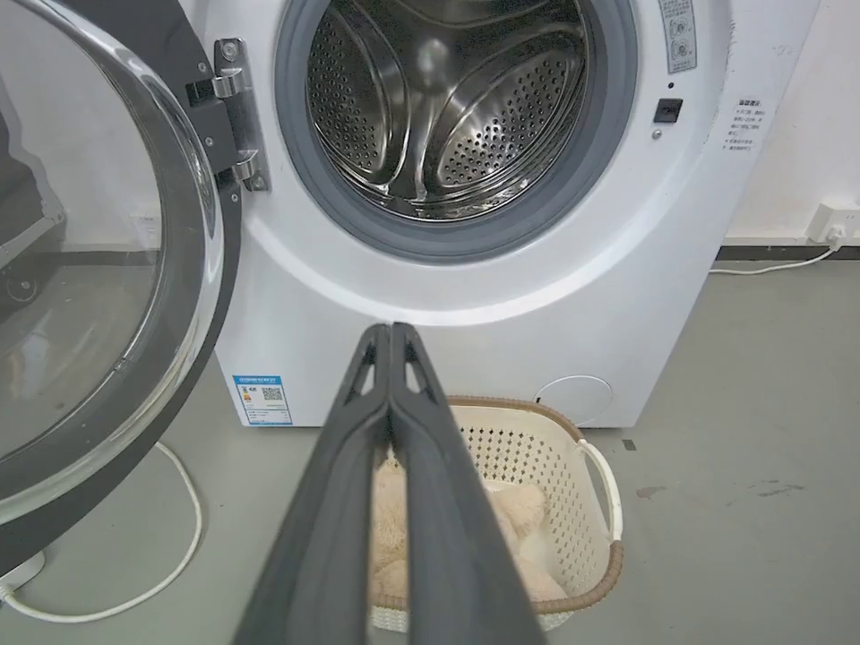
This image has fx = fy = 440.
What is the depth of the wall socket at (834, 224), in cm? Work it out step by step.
True size ≈ 10.3 cm
Opposite edges: (825, 243), (846, 202)
Apparent size = √((846 - 825)² + (243 - 202)²) = 46 px
Depth = focal length × true size / apparent size = 440 × 10.3 / 46 = 98.5 cm
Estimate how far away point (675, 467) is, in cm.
64.7
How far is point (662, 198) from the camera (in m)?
0.45
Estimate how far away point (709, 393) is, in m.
0.76
